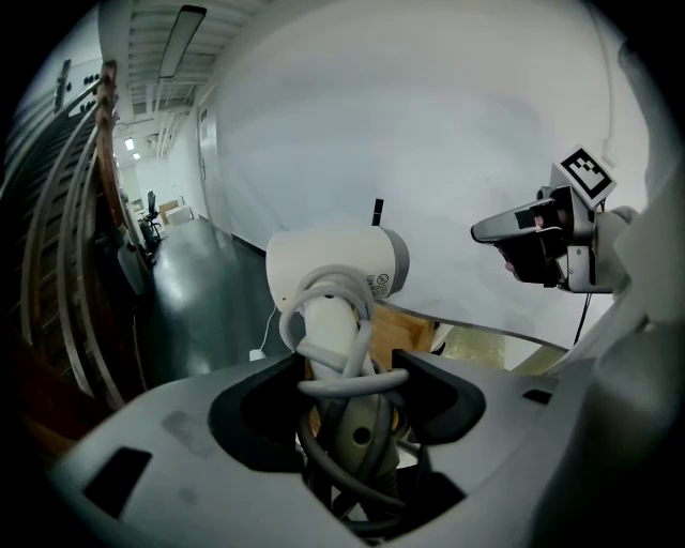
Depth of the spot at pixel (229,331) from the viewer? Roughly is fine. 92 cm
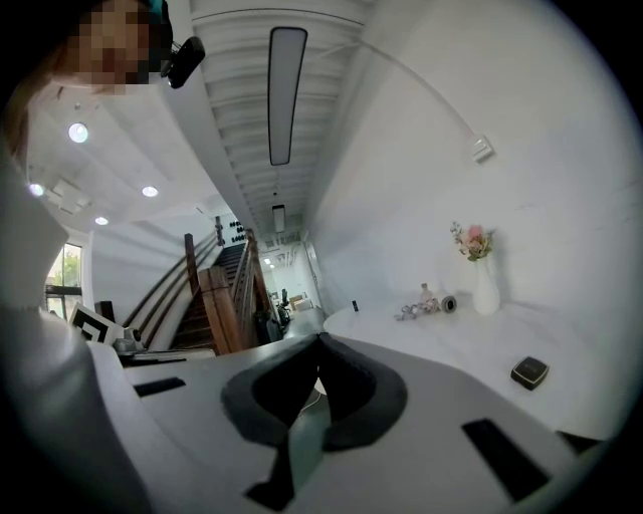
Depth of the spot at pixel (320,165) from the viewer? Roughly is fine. 180 cm
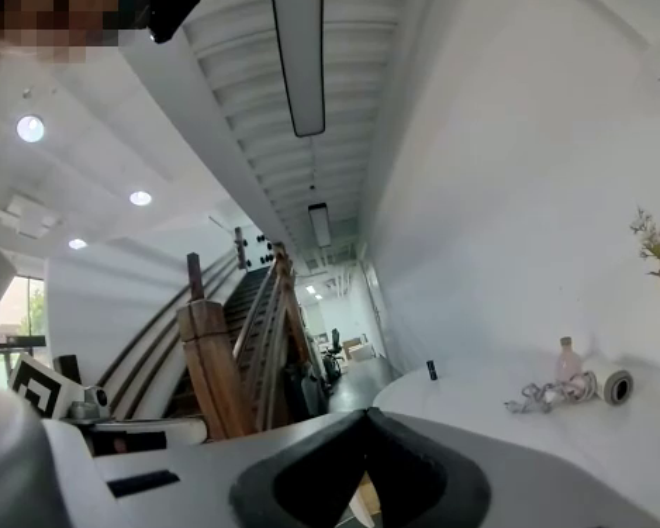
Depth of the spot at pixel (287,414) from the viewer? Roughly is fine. 163 cm
